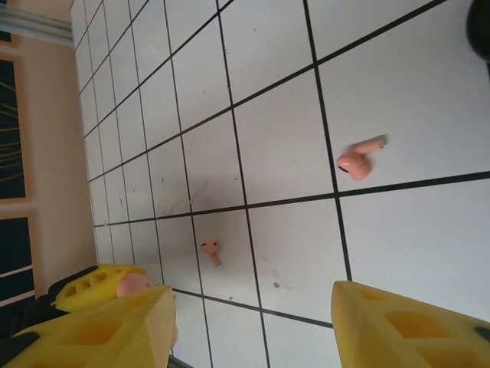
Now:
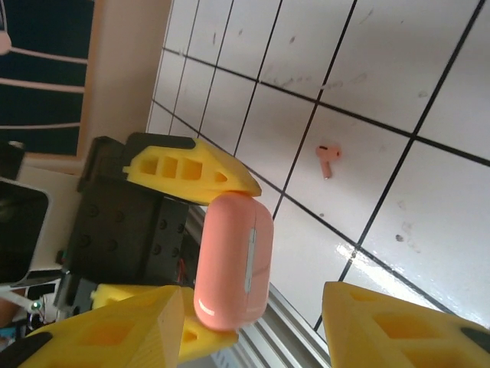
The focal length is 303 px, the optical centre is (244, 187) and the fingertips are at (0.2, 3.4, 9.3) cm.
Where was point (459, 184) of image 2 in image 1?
[283, 223]
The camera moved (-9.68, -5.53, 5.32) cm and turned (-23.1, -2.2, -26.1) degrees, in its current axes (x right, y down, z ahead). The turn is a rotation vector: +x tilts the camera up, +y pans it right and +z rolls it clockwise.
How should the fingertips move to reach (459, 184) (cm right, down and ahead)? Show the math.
Match in image 1: (283, 223)
Lens distortion: small
With the camera's turn undone = (283, 223) rotated by (23.1, 2.2, 26.1) degrees = (303, 120)
Parallax in x = 303 − 459 = -156 px
Pixels from centre = 303 − 244 = 59 px
Depth = (focal length × move right − pixels from centre × move ahead) ÷ parallax = (303 × (-9.68) − 59 × 5.32) ÷ (-156) = (-2933.04 − 313.88) ÷ (-156) = -3246.92 ÷ (-156) = 20.8 cm
Right of the camera = (x − centre x) × depth ÷ focal length = (459 − 244) × 20.8 ÷ 303 = 14.8 cm
Down from the camera = (y − centre y) × depth ÷ focal length = (184 − 187) × 20.8 ÷ 303 = -0.2 cm
From the fingertips = (right, down, depth) − fingertips = (14.8, -0.2, 20.8) − (0.2, 3.4, 9.3) = (14.6, -3.6, 11.5) cm
Between the fingers? no
